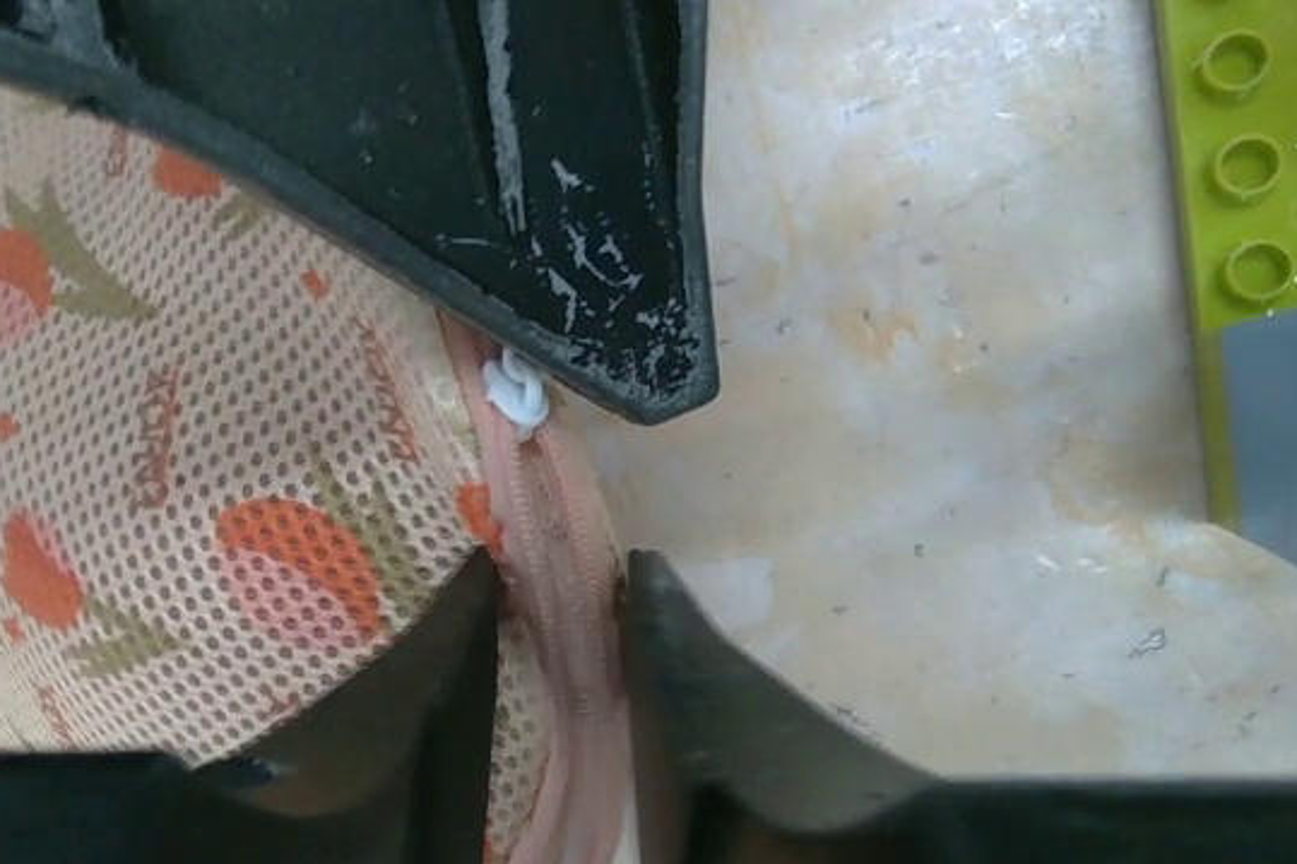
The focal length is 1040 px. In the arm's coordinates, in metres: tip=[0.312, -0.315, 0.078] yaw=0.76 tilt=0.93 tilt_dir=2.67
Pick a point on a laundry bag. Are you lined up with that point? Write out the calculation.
Laundry bag: at (20, 460)
Where the gripper would land if lowered vertically: (565, 577)
Error right in the image ≈ -0.103 m
Error up in the image ≈ 0.015 m
Image right, in the arm's axes = (cos(yaw), sin(yaw)) = (cos(0.76), sin(0.76)) = (0.725, 0.689)
Image up, in the arm's axes = (-sin(yaw), cos(yaw)) = (-0.689, 0.725)
Move = error right × image right + error up × image up = -0.103 × (0.725, 0.689) + 0.015 × (-0.689, 0.725) = (-0.085, -0.060) m
Goal = tip + move = (0.312, -0.315) + (-0.085, -0.060) = (0.227, -0.375) m
Length of the move = √((-0.085)² + (-0.060)²) = 0.104 m
Lined up (within 0.02 m)? 0.104 ≥ 0.02, so no
